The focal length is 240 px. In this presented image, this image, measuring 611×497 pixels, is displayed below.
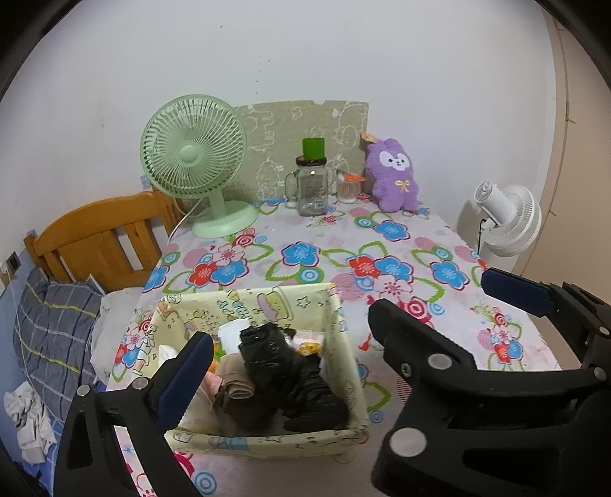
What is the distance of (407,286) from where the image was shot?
36.0 centimetres

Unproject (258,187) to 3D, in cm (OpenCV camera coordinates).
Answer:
(-14.1, -22.6, 63.2)

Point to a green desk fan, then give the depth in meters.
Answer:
(194,153), 0.344 meters

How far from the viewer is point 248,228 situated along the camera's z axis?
52.8 centimetres

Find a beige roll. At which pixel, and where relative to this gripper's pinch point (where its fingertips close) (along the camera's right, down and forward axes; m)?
(236, 386), offset (-0.056, 0.059, 0.031)

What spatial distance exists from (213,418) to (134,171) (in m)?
0.689

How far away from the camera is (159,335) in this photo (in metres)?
0.198

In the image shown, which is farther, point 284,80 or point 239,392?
point 284,80

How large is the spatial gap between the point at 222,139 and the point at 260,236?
0.220 meters

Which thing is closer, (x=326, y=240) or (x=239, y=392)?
(x=239, y=392)

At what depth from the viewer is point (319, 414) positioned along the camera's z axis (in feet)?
0.485

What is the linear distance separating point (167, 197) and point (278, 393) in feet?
2.001

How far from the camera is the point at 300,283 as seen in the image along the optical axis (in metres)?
0.377

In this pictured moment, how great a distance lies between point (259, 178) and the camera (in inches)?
24.30

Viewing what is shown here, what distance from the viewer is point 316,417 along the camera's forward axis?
148 mm

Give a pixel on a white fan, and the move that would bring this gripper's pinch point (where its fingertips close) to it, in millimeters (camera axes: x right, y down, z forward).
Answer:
[504, 222], offset (683, -191, 462)

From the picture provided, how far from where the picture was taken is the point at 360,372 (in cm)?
25.3

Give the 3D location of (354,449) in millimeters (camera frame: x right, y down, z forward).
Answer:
(47, 183, 182)

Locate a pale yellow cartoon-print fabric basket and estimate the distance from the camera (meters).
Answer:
(244,306), 0.237 meters

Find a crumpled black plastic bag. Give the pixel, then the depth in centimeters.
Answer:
[267,344], 16.6 centimeters

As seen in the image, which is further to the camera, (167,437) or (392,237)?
(392,237)

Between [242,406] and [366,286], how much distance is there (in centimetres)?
25.7

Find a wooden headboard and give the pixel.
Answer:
(99, 237)
